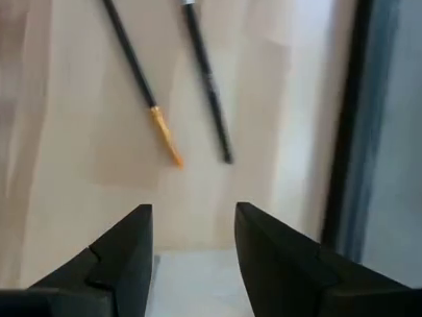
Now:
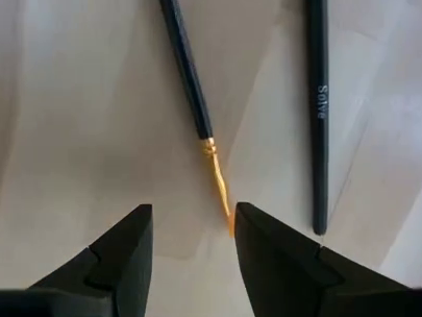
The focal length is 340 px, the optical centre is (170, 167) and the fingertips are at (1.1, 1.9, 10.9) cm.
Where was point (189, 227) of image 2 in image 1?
[150, 167]
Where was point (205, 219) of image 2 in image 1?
[160, 159]
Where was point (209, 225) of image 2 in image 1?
[163, 164]
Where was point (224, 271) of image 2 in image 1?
[178, 197]
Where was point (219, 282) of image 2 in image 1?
[176, 204]
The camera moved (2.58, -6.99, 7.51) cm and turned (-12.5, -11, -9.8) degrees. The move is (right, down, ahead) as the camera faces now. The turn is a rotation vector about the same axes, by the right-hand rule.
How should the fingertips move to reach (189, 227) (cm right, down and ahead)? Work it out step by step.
In image 1: (150, 167)
Lens distortion: small
Without the rotation = (150, 167) rotated by (12.5, 11, 9.8) degrees = (223, 94)
Disparity in y = 94 − 227 = -133 px
Pixels from centre = 94 − 167 = -73 px
Depth = (focal length × move down − pixels from centre × move ahead) / disparity = (340 × (-6.99) − (-73) × 7.51) / (-133) = (-2376.6 − (-548.23)) / (-133) = -1828.37 / (-133) = 13.7 cm
Right of the camera = (x − centre x) × depth / focal length = (189 − 170) × 13.7 / 340 = 0.8 cm
Down from the camera = (y − centre y) × depth / focal length = (227 − 167) × 13.7 / 340 = 2.4 cm
Offset = (right, down, depth) − fingertips = (0.8, 2.4, 13.7) − (1.1, 1.9, 10.9) = (-0.3, 0.5, 2.8) cm
Between the fingers? no
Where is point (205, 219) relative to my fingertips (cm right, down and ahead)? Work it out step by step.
In image 1: (160, 159)
Lens distortion: small
Without the rotation = (160, 159) rotated by (12.5, 11, 9.8) degrees = (235, 87)
Disparity in y = 87 − 219 = -132 px
Pixels from centre = 87 − 167 = -80 px
Depth = (focal length × move down − pixels from centre × move ahead) / disparity = (340 × (-6.99) − (-80) × 7.51) / (-132) = (-2376.6 − (-600.8)) / (-132) = -1775.8 / (-132) = 13.5 cm
Right of the camera = (x − centre x) × depth / focal length = (205 − 170) × 13.5 / 340 = 1.4 cm
Down from the camera = (y − centre y) × depth / focal length = (219 − 167) × 13.5 / 340 = 2.1 cm
Offset = (right, down, depth) − fingertips = (1.4, 2.1, 13.5) − (1.1, 1.9, 10.9) = (0.3, 0.2, 2.6) cm
Between the fingers? no
